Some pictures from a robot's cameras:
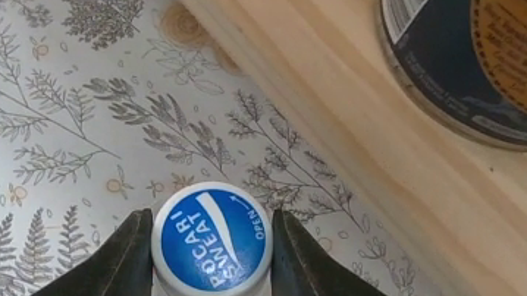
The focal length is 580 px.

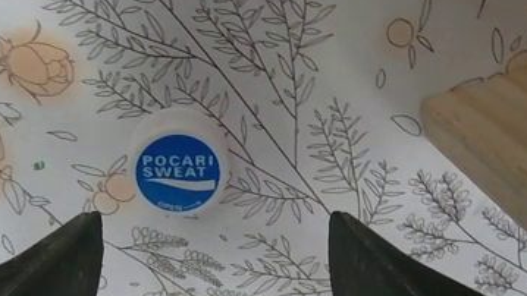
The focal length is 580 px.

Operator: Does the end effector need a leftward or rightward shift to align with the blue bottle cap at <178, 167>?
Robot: left
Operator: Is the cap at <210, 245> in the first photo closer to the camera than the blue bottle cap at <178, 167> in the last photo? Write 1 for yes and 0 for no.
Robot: 1
